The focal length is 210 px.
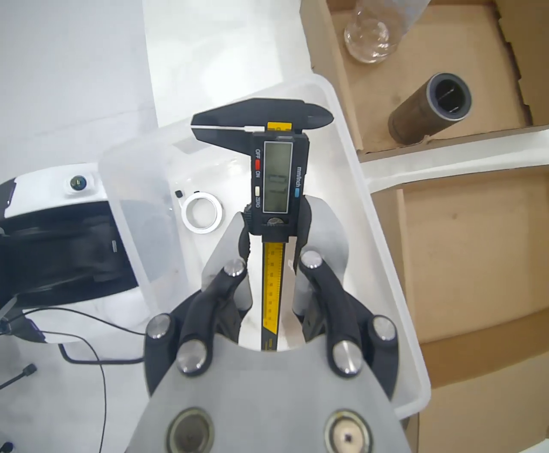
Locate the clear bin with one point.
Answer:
[128,171]

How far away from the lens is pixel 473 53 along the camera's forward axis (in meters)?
0.25

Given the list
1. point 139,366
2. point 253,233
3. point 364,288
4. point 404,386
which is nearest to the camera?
point 253,233

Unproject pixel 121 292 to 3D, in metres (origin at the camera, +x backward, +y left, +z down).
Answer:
(-0.642, 0.493, 0.239)

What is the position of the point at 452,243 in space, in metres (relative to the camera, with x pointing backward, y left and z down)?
(-0.256, -0.231, 0.031)

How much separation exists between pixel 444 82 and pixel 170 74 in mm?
308

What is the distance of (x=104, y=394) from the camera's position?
3.040ft

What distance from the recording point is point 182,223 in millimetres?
253

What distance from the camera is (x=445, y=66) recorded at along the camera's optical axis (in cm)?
25.1

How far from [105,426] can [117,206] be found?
1.53m

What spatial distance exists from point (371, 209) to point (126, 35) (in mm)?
1439

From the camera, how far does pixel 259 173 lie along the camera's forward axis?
0.348ft

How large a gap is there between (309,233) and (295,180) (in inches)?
1.21

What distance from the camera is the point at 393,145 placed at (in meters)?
0.25

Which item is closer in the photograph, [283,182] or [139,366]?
[283,182]

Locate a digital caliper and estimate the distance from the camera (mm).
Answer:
(278, 180), 108 mm

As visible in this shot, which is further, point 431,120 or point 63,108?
point 63,108

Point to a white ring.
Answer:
(203, 213)

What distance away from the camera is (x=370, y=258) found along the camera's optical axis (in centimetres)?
19.1

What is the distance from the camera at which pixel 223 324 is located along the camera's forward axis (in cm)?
7.5
